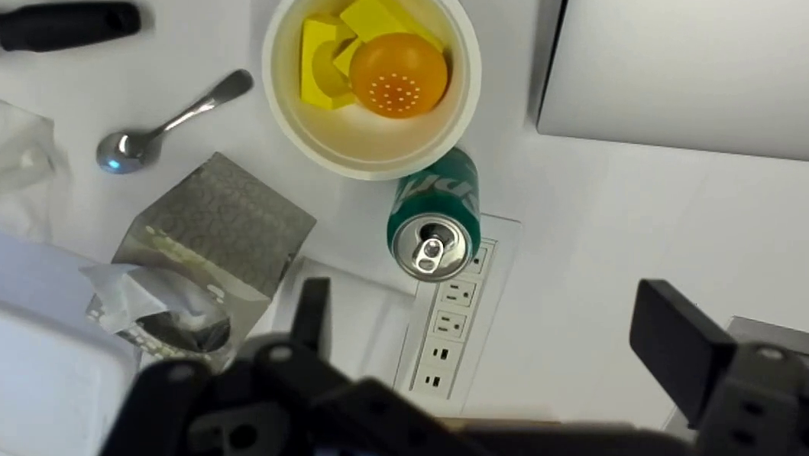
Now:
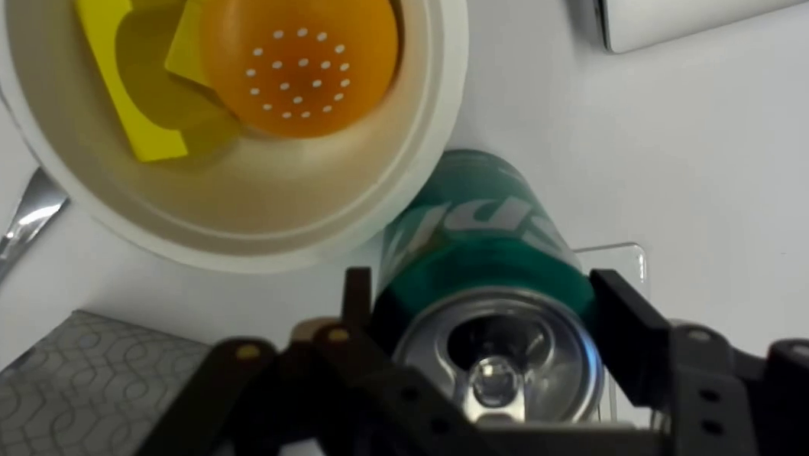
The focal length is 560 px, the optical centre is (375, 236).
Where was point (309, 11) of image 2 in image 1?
[410, 69]
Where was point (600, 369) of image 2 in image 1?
[469, 259]
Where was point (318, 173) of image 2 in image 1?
[381, 135]
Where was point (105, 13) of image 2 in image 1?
[318, 34]
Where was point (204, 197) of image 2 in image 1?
[325, 128]
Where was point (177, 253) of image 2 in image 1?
[310, 153]
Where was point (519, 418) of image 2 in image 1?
[436, 265]
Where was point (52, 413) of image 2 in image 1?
[218, 204]
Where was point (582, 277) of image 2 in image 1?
[477, 225]
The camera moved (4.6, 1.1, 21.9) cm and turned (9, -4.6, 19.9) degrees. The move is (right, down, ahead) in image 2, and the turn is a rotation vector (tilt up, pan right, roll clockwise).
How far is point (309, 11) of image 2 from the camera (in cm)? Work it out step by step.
Same point in image 1: (410, 69)
Lens distortion: small
Without the rotation = (410, 69) rotated by (-9, 4.6, -19.9) degrees = (410, 150)
Disparity in y = 150 − 11 = 139 px
Pixels from centre = 150 − 236 = -86 px
Depth = (focal length × move down − pixels from centre × move ahead) / disparity = (560 × 1.1 − (-86) × 21.9) / 139 = (616 − (-1883.4)) / 139 = 2499.4 / 139 = 18.0 cm
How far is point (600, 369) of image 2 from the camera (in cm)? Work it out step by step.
Same point in image 1: (469, 259)
Lens distortion: small
Without the rotation = (469, 259) rotated by (-9, 4.6, -19.9) degrees = (535, 305)
Disparity in x = 535 − 600 = -65 px
Pixels from centre = 535 − 375 = 160 px
Depth = (focal length × move right − pixels from centre × move ahead) / disparity = (560 × 4.6 − 160 × 21.9) / (-65) = (2576 − 3504) / (-65) = -928 / (-65) = 14.3 cm
